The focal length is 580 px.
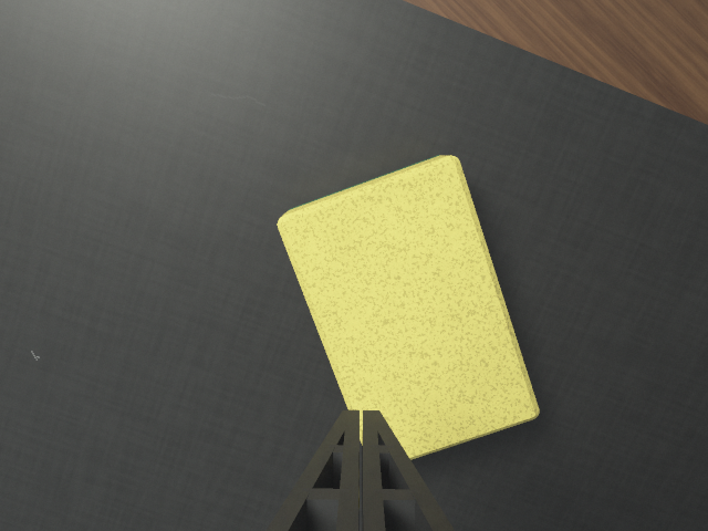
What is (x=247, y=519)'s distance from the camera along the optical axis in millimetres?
241

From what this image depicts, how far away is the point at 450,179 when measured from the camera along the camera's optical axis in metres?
0.186

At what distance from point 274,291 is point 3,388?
0.115 meters

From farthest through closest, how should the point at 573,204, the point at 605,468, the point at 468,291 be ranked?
the point at 605,468 > the point at 573,204 > the point at 468,291

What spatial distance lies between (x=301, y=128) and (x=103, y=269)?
9.2 centimetres

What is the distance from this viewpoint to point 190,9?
7.99 inches

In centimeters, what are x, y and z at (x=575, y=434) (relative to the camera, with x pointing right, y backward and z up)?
(8.9, -23.4, -6.8)

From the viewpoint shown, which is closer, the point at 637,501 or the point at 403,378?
the point at 403,378

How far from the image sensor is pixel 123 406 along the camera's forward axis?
23.1cm

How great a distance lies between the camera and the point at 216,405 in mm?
231

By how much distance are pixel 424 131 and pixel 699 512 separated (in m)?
0.194

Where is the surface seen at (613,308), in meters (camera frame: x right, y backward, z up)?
(0.100, -0.224, -0.016)

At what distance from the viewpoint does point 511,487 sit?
0.783 feet

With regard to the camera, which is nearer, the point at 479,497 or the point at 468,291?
the point at 468,291

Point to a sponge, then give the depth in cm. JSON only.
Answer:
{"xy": [412, 305], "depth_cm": 19.4}

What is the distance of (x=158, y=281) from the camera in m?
0.222

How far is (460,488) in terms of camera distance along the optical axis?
0.239m

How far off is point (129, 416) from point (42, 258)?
70 millimetres
